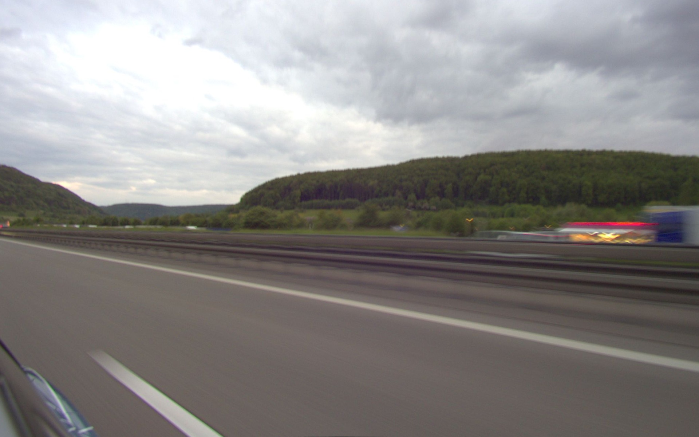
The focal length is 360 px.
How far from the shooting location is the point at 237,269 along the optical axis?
12869 mm

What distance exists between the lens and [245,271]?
1181 cm

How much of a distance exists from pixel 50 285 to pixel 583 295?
12.0 meters

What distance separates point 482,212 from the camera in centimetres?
4031

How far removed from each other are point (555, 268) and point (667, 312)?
2.08 meters

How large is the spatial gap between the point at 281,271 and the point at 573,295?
8.43 m

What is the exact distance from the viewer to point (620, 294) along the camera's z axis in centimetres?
518

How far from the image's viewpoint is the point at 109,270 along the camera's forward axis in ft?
41.5

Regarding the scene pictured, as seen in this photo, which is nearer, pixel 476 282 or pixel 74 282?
pixel 476 282

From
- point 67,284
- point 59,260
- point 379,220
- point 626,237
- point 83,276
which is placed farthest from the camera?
point 379,220

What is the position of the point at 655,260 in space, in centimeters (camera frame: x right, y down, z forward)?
(440, 60, 513)

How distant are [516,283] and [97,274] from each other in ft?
40.0

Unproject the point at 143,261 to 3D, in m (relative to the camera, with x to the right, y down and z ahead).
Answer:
(-8.73, 1.88, 15.85)

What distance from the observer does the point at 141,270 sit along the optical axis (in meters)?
12.6

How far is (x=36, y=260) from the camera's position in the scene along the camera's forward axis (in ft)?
53.7

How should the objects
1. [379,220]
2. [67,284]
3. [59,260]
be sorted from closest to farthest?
1. [67,284]
2. [59,260]
3. [379,220]

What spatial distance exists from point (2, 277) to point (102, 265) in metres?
3.38

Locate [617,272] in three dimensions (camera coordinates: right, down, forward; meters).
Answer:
(5.47, 1.08, 7.26)

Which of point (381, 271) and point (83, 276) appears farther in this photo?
point (83, 276)

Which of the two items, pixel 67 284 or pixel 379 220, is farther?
pixel 379 220

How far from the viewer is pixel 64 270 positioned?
1285 centimetres

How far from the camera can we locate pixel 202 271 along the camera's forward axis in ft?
40.0

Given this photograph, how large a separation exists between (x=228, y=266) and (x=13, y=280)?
6.11m
